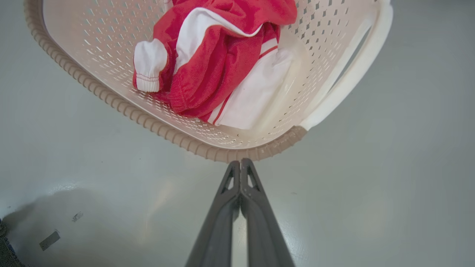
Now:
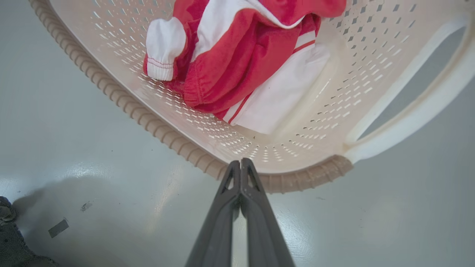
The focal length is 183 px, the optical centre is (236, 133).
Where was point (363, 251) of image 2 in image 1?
[334, 238]
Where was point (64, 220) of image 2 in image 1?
[55, 232]
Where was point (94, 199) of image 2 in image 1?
[86, 209]
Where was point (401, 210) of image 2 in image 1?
[363, 197]
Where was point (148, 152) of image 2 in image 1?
[137, 161]
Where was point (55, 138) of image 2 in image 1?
[46, 153]
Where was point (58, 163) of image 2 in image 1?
[49, 177]
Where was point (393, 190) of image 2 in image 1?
[355, 181]
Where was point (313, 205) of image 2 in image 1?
[288, 198]
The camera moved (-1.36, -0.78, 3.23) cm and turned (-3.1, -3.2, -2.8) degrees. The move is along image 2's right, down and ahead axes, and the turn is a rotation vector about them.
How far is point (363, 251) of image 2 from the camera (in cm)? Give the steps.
Match in image 1: (334, 238)
Lens distortion: too large to triangulate
Estimated depth ~ 22.3 cm
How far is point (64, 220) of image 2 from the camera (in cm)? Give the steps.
Match in image 1: (55, 232)
Lens distortion: too large to triangulate
Estimated depth ~ 31.8 cm
